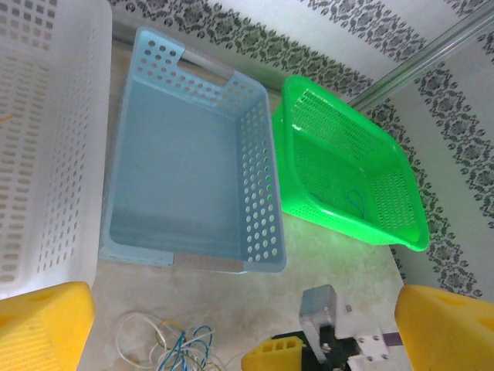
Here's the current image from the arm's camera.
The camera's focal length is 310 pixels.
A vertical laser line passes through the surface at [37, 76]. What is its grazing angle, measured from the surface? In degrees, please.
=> around 88°
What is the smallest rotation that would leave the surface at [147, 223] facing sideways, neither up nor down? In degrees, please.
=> around 89°
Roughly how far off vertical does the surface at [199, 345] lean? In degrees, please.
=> around 87°
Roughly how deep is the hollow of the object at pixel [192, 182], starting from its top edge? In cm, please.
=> around 8.2 centimeters
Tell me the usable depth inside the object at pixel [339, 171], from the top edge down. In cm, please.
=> around 9.6 centimeters
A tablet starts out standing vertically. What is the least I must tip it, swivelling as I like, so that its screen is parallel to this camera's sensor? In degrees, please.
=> around 45°
